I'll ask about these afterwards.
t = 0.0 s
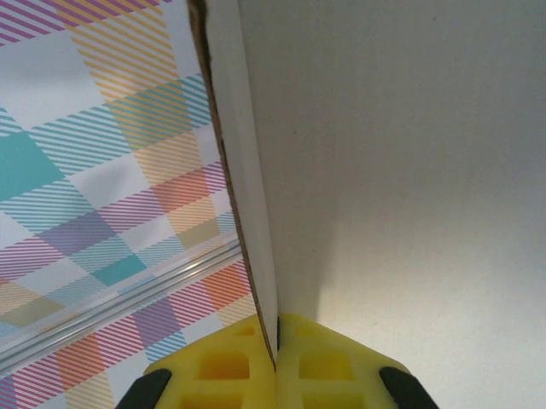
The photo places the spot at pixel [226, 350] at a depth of 7 cm.
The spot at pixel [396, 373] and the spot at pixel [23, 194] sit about 49 cm from each other.
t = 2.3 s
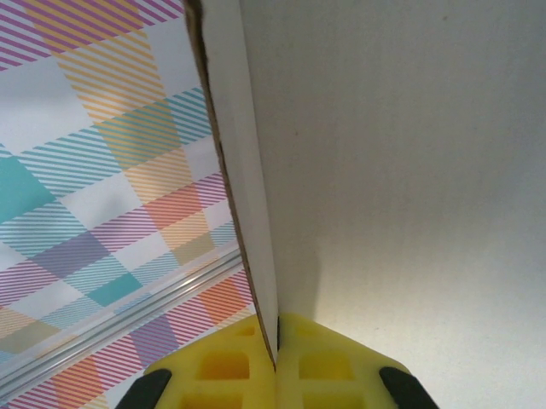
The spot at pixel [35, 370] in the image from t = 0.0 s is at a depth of 72 cm.
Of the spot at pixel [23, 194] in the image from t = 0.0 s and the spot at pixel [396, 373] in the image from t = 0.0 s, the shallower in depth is the spot at pixel [396, 373] in the image from t = 0.0 s.
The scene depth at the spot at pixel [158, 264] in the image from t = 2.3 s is 69 cm.
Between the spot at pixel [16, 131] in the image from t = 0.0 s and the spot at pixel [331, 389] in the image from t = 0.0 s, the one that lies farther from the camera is the spot at pixel [16, 131] in the image from t = 0.0 s.
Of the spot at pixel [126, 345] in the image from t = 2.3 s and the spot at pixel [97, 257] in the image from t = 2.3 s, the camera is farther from the spot at pixel [126, 345] in the image from t = 2.3 s.
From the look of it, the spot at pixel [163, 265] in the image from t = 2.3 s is 71 cm from the camera.
